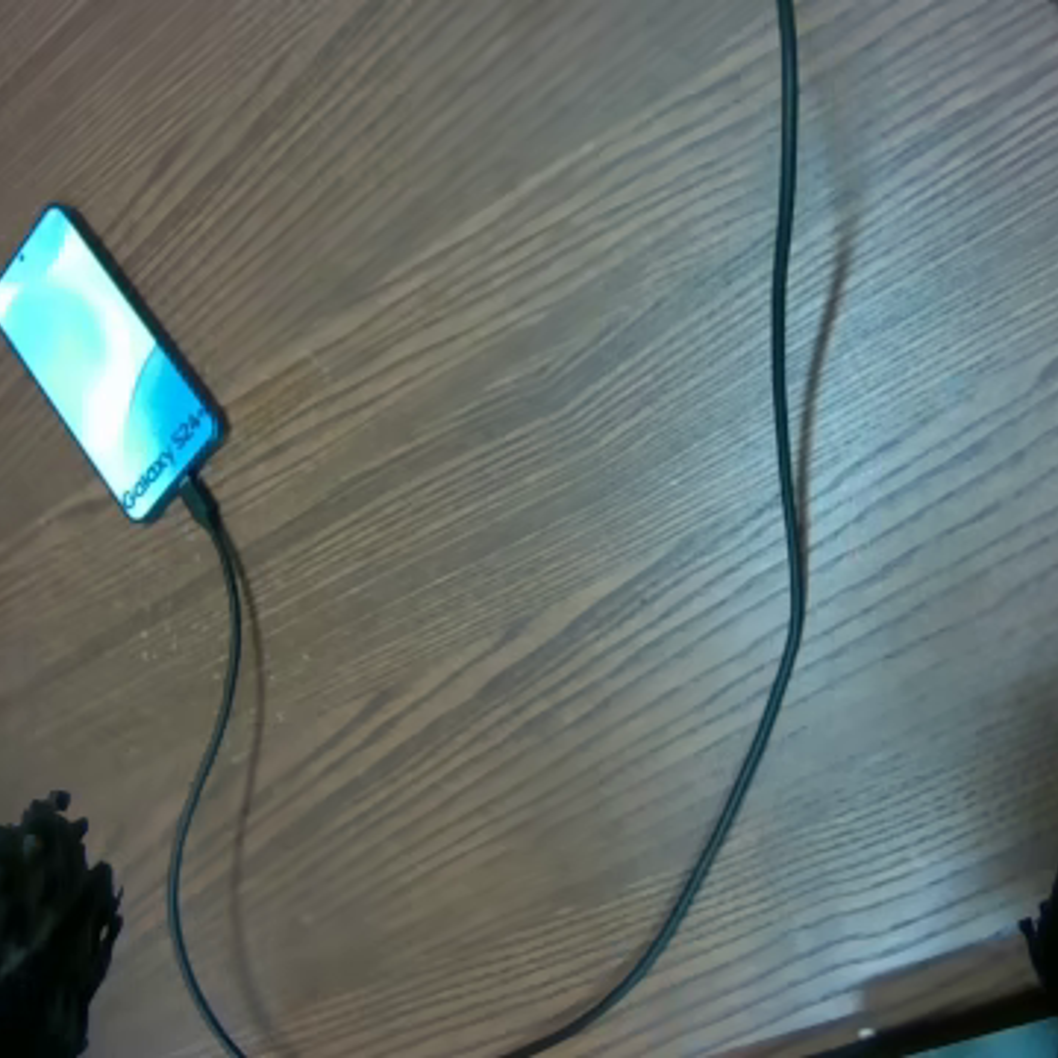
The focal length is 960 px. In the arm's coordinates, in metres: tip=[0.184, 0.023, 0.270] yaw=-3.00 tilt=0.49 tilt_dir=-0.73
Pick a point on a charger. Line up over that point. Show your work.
Charger: pixel (780, 298)
Going straight down, the gripper lands at: (836, 574)
Gap right in the image ~ -0.023 m
Gap up in the image ~ 0.104 m
Image right, in the arm's axes = (cos(yaw), sin(yaw)) = (cos(-3.00), sin(-3.00)) = (-0.990, -0.141)
Image up, in the arm's axes = (-sin(yaw), cos(yaw)) = (0.141, -0.990)
Move = gap right * image right + gap up * image up = -0.023 * (-0.990, -0.141) + 0.104 * (0.141, -0.990) = (0.037, -0.100) m
Goal = tip + move = (0.184, 0.023) + (0.037, -0.100) = (0.221, -0.077) m
Distance to move = sqrt(0.037**2 + (-0.100)**2) = 0.107 m
Lined up already (within 0.02 m)? 0.107 >= 0.02, so no
